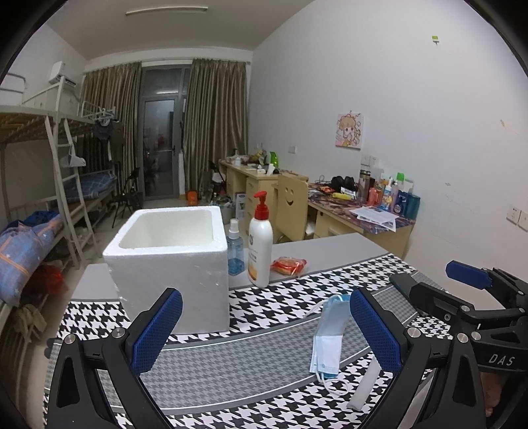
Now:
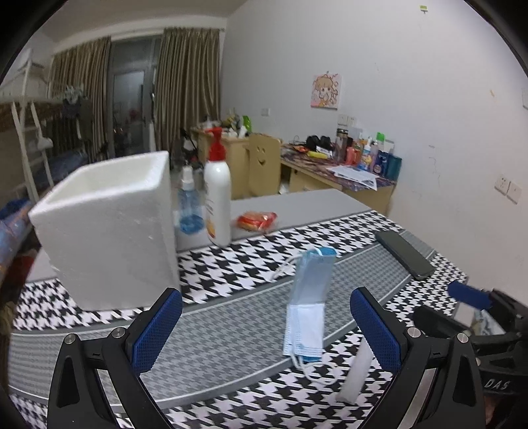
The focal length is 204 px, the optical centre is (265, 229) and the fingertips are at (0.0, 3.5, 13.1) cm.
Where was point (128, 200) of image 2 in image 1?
[204, 258]
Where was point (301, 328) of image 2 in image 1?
[324, 353]
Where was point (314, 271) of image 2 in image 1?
[336, 312]
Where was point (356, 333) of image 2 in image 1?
[366, 358]
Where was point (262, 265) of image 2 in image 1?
[294, 304]
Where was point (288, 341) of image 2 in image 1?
[314, 362]
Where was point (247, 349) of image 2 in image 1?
[283, 368]
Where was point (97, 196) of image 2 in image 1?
[177, 251]
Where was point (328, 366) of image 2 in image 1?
[342, 382]
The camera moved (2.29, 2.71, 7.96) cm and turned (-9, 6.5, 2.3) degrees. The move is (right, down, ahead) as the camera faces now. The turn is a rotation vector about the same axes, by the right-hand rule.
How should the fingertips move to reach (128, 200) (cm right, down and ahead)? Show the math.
Match in image 1: (204, 258)
Lens distortion: too large to triangulate
Depth by eye ≈ 15.2 cm
Right of the camera ≈ -12.4 cm
Down from the camera ≈ -2.6 cm
From the fingertips = (right, down, depth) − fingertips = (-12.4, -2.6, 15.2) − (0.0, 3.5, 13.1) = (-12.4, -6.1, 2.1) cm
Between the fingers? no
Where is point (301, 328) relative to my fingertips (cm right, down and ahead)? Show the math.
Match in image 1: (324, 353)
Lens distortion: too large to triangulate
Depth by eye ≈ 21.1 cm
Right of the camera ≈ 4.1 cm
Down from the camera ≈ 11.3 cm
From the fingertips = (right, down, depth) − fingertips = (4.1, 11.3, 21.1) − (0.0, 3.5, 13.1) = (4.1, 7.8, 8.0) cm
Between the fingers? no
